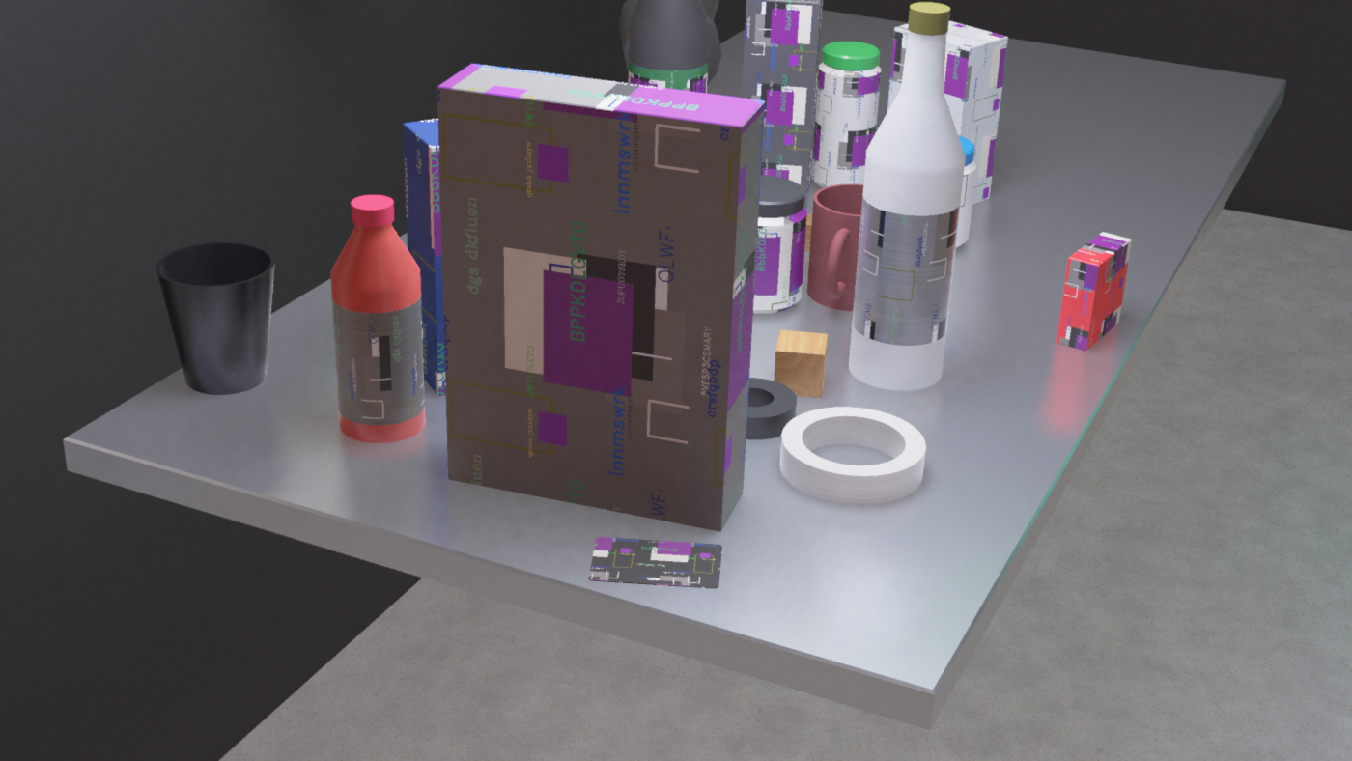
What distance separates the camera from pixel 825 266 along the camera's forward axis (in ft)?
5.168

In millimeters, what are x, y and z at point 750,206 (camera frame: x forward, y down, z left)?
(1171, -113, -48)

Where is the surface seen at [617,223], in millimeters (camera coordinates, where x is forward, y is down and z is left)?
(1168, -101, 38)

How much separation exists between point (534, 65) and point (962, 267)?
992 millimetres

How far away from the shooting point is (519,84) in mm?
1175

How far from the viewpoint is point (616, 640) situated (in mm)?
2400

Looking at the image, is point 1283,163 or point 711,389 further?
point 1283,163

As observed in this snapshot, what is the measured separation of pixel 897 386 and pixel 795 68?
1.364ft

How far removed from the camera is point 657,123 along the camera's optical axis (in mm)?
1130

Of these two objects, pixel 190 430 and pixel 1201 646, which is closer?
pixel 190 430

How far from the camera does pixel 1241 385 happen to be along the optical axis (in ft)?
10.315

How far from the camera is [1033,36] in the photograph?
393.4 cm

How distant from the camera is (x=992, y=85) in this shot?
1.775 metres

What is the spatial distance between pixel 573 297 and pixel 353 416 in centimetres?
23.2

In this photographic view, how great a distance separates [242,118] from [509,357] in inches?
32.09

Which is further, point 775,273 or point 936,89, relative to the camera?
point 775,273

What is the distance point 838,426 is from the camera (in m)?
1.357

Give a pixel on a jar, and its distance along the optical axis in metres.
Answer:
(845, 112), 1.802 metres
